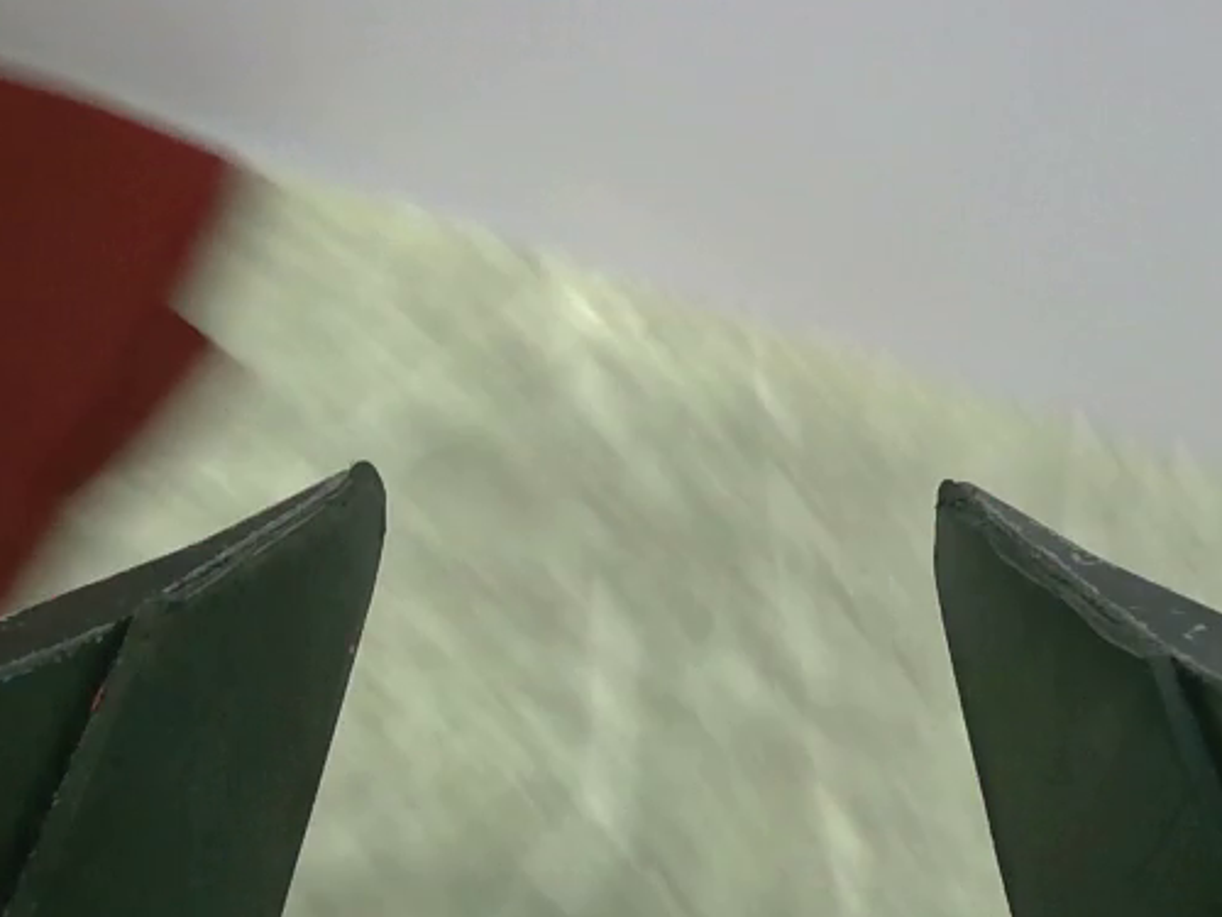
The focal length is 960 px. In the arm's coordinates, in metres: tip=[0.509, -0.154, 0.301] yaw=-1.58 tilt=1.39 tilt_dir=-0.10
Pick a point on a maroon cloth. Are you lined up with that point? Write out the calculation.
Maroon cloth: at (64, 213)
Spot straight below the gripper: (360, 726)
Error right in the image: about -0.157 m
Error up in the image: about 0.193 m
Image right, in the arm's axes = (cos(yaw), sin(yaw)) = (cos(-1.58), sin(-1.58)) = (-0.009, -1.000)
Image up, in the arm's axes = (-sin(yaw), cos(yaw)) = (1.000, -0.009)
Move = error right * image right + error up * image up = -0.157 * (-0.009, -1.000) + 0.193 * (1.000, -0.009) = (0.194, 0.155) m
New position = tip + move = (0.509, -0.154) + (0.194, 0.155) = (0.703, 0.001) m
Distance to move = sqrt(0.194^2 + 0.155^2) = 0.248 m
Lined up (within 0.02 m)? 0.248 >= 0.02, so no
